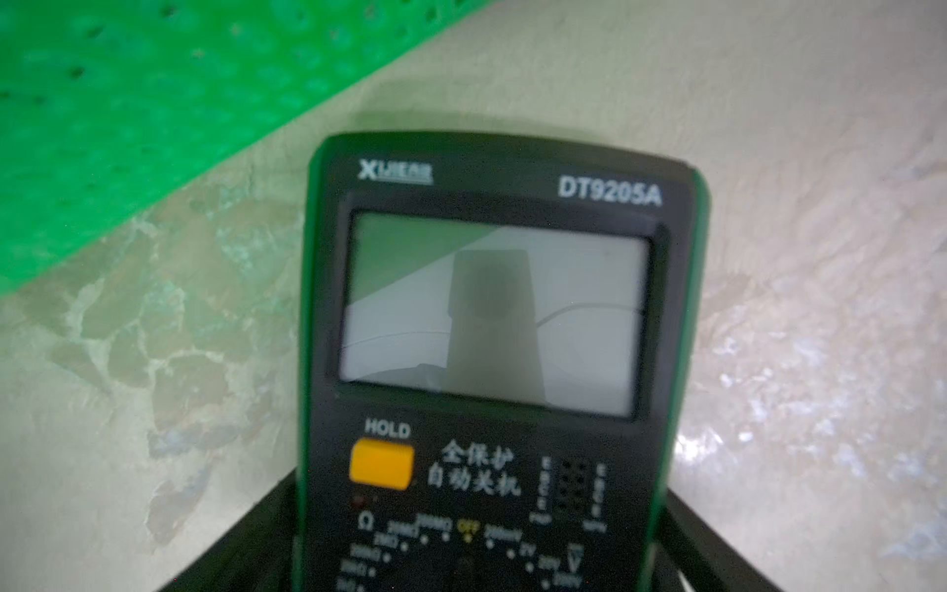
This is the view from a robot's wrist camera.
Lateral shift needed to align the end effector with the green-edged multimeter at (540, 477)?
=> 0.6 in right
